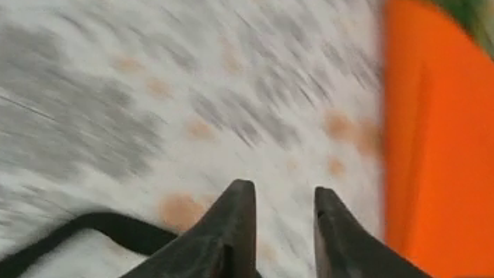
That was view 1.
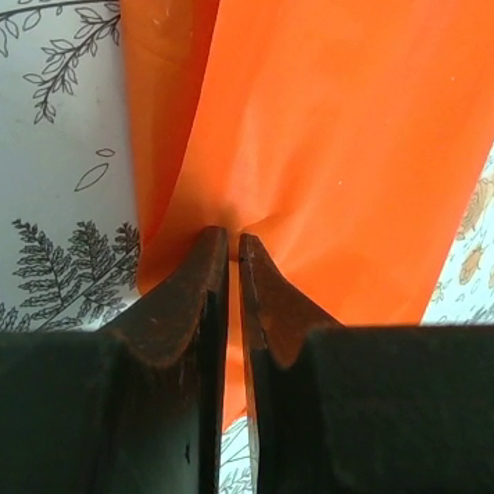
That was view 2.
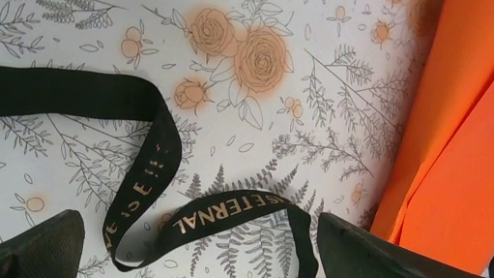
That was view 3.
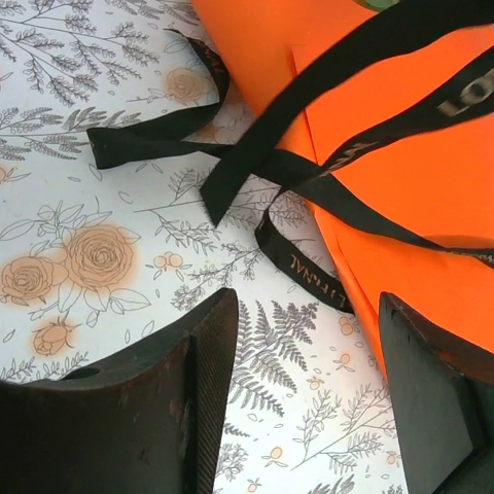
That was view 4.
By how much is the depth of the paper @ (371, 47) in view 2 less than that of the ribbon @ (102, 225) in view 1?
224mm
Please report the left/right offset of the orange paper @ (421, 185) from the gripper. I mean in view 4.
Right 97mm
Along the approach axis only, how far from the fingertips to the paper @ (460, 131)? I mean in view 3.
~125mm
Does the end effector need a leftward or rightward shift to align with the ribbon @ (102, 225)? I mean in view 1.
Left
